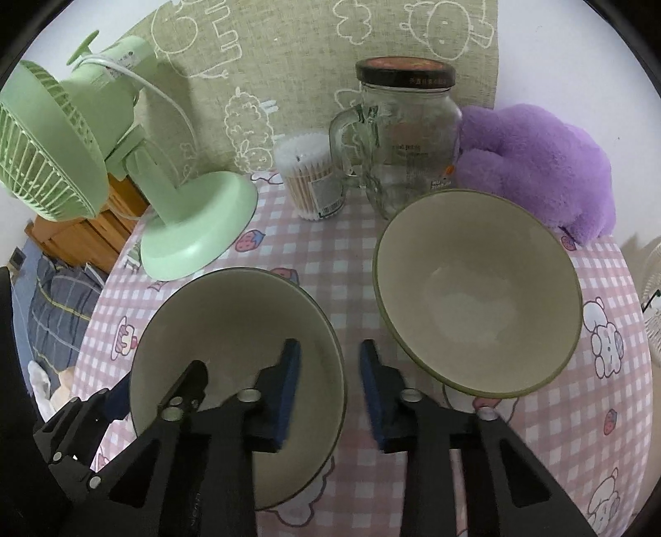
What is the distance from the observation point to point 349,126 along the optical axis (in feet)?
0.556

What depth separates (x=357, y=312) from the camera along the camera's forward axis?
18.6 cm

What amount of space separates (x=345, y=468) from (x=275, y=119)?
1.111ft

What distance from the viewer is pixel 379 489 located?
0.118 m

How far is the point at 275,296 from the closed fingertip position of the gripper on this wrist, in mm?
41

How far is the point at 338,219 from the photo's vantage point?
23.8cm

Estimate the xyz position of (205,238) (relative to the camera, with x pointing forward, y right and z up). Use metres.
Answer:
(0.237, -0.126, 0.046)

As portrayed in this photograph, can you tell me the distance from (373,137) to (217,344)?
17.8 cm

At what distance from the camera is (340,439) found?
0.463ft

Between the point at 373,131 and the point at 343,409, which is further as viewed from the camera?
the point at 373,131

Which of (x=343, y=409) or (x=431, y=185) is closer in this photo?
(x=343, y=409)

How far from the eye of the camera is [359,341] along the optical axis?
0.573ft

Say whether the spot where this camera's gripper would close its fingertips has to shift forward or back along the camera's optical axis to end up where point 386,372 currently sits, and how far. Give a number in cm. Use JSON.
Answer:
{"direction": "back", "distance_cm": 3.6}

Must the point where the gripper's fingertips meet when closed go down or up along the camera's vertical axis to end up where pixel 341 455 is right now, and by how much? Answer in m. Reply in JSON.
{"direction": "down", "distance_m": 0.073}

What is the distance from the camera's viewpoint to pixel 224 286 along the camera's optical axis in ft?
0.452

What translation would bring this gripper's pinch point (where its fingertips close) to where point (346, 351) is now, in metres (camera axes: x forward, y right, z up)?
(0.043, 0.011, -0.011)

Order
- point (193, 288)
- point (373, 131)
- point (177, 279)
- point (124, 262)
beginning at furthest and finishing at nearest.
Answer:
point (124, 262), point (177, 279), point (373, 131), point (193, 288)

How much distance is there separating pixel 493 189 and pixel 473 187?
1.9 centimetres

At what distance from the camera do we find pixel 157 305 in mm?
225

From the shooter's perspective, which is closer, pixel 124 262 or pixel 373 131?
pixel 373 131

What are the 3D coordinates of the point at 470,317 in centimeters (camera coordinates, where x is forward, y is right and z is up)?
(14.1, 8.9, -2.1)

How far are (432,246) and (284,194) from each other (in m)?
0.190

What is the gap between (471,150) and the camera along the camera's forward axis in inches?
7.43

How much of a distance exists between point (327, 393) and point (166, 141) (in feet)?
1.250

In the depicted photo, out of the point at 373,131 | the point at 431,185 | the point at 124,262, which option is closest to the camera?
the point at 373,131

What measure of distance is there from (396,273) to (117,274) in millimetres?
358

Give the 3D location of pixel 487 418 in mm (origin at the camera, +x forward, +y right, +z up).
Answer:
(61, 51, -43)
